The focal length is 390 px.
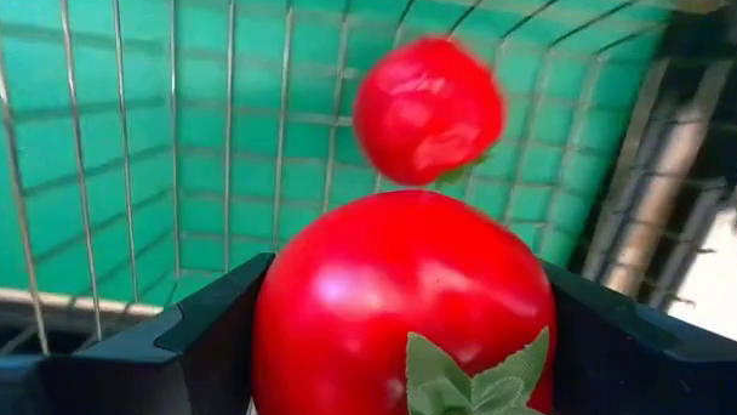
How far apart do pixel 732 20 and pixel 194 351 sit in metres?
0.31

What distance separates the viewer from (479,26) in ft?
0.73

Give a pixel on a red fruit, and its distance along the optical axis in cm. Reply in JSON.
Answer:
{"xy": [403, 313], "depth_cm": 6.8}

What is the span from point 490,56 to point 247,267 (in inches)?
7.66

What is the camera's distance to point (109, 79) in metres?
0.21

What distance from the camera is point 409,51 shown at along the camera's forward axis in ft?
0.57

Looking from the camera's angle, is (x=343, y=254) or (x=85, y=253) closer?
(x=343, y=254)

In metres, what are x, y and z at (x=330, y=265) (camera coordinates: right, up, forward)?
(-0.007, -0.011, 0.075)

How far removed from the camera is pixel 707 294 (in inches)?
11.39

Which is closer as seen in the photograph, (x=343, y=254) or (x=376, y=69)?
(x=343, y=254)

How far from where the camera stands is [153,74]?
0.692 feet

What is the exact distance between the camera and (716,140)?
0.24 meters

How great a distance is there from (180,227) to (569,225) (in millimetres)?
256

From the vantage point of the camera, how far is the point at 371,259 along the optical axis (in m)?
0.07

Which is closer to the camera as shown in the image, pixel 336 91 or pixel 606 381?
pixel 606 381

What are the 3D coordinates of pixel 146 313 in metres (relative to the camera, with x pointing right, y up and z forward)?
(-0.151, -0.072, 0.264)

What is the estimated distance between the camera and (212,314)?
70mm

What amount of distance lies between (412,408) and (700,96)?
28.1cm
